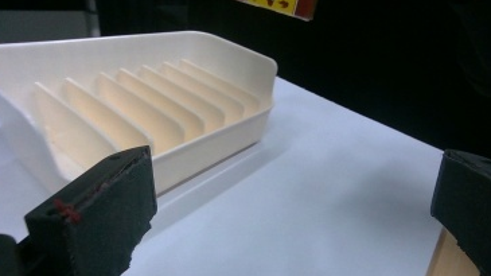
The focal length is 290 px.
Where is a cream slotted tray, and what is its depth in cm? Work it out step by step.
Position in the image: (93, 97)
Edge pixels: (2, 124), (271, 105)
Apparent size = √((271 − 2)² + (124 − 105)²) = 270 px
True size ≈ 23.8 cm
Distance = focal length × true size / apparent size = 290 × 23.8 / 270 = 25.6 cm
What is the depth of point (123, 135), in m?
0.233
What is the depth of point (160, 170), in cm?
22.8
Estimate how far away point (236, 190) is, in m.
0.277
